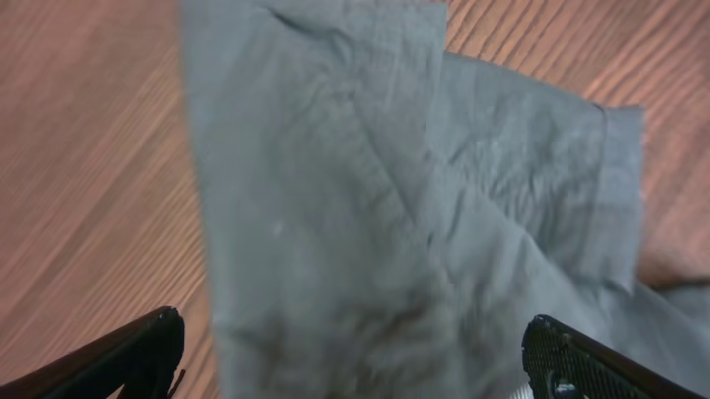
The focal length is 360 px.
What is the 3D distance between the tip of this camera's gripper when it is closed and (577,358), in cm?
5.1

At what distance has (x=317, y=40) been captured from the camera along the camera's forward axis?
0.805 ft

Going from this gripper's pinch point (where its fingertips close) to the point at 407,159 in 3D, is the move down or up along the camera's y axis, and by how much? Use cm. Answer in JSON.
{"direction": "up", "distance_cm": 6.1}

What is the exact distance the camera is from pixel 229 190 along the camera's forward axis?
0.795ft

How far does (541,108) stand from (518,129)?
2.1 cm

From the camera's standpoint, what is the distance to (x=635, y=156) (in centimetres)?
22.8

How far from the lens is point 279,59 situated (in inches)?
9.68

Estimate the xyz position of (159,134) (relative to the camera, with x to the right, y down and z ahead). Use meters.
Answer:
(-0.136, -0.045, 0.247)

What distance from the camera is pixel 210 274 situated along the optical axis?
0.785 ft

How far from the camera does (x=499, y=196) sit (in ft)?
0.766

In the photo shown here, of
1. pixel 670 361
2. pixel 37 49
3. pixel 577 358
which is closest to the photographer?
pixel 577 358

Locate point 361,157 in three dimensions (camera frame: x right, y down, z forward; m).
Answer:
(0.003, -0.028, 0.239)

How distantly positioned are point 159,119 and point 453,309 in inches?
9.24

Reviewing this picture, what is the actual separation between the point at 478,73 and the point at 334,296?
0.175 metres

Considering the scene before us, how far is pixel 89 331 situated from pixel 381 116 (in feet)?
0.801

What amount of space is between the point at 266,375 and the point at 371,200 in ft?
0.436

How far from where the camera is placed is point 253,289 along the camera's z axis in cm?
23.7

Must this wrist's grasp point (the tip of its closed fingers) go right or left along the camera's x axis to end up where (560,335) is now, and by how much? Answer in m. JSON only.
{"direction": "right", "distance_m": 0.047}

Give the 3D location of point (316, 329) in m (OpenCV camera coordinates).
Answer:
(-0.026, 0.084, 0.234)

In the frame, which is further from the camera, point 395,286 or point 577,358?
point 395,286

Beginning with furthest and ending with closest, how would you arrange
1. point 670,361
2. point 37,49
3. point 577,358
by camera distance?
point 37,49, point 670,361, point 577,358

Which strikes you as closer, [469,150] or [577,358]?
[577,358]

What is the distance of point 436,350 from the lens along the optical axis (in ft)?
0.746

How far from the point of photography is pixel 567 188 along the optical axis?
0.231 meters

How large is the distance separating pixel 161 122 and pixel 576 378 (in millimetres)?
266

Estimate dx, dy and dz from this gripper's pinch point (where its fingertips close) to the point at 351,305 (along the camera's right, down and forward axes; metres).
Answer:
(-0.003, 0.034, 0.139)
